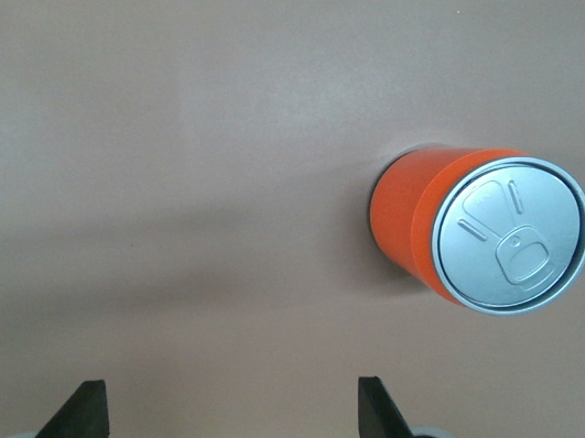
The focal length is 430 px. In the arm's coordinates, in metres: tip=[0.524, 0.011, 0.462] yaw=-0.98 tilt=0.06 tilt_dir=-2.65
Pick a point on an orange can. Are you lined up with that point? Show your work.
Orange can: pixel (490, 225)
Spot straight below the gripper: (252, 214)
Offset right in the picture ~ 0.242 m
Offset up in the picture ~ 0.014 m, ignoring height (the point only appears below the landing spot because of the viewpoint)
Picture right, in the arm's axes = (cos(yaw), sin(yaw)) = (cos(-0.98), sin(-0.98)) = (0.557, -0.830)
Picture up, in the arm's axes = (-sin(yaw), cos(yaw)) = (0.830, 0.557)
Move = offset right * picture right + offset up * picture up = 0.242 * (0.557, -0.830) + 0.014 * (0.830, 0.557) = (0.146, -0.193) m
New position = tip + move = (0.524, 0.011) + (0.146, -0.193) = (0.670, -0.182) m
Length of the move = sqrt(0.146**2 + (-0.193)**2) = 0.242 m
Lined up (within 0.02 m)? 0.242 >= 0.02, so no
